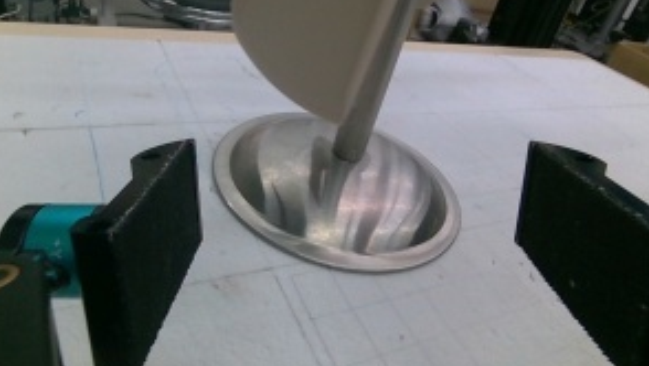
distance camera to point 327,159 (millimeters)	279
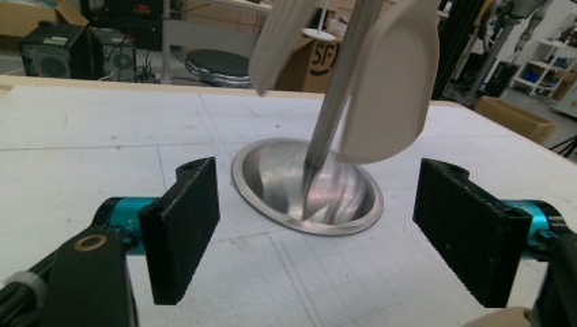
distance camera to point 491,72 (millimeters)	3728
